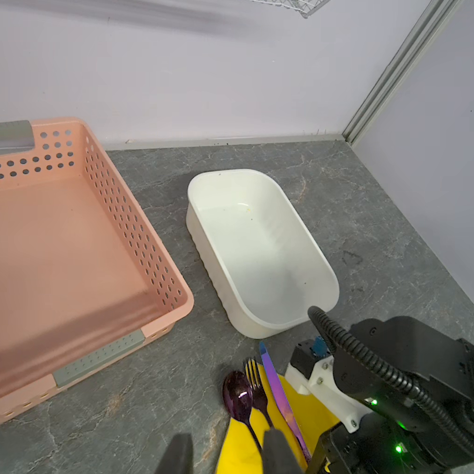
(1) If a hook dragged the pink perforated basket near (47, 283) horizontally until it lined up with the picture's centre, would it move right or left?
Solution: right
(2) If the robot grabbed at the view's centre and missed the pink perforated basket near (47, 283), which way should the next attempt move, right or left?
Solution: left
